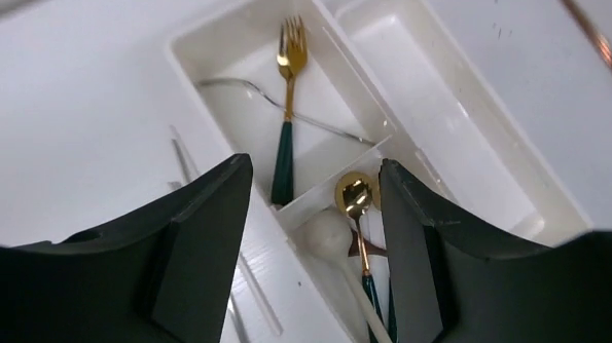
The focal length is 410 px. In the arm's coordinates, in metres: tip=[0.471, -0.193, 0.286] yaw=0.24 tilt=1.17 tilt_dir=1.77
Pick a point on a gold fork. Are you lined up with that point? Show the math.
Gold fork: pixel (291, 58)
Going straight down, the gripper lands at: (295, 206)
Gap right in the picture ~ -0.008 m
Gap up in the picture ~ 0.155 m
Picture right, in the arm's axes = (cos(yaw), sin(yaw)) = (cos(0.24), sin(0.24)) = (0.971, 0.238)
Picture up, in the arm's axes = (-sin(yaw), cos(yaw)) = (-0.238, 0.971)
Move = gap right * picture right + gap up * picture up = -0.008 * (0.971, 0.238) + 0.155 * (-0.238, 0.971) = (-0.045, 0.149) m
New position = tip + move = (0.471, -0.193) + (-0.045, 0.149) = (0.426, -0.044) m
Length of the move = sqrt((-0.045)**2 + 0.149**2) = 0.156 m
Lined up (within 0.02 m)? 0.156 >= 0.02, so no
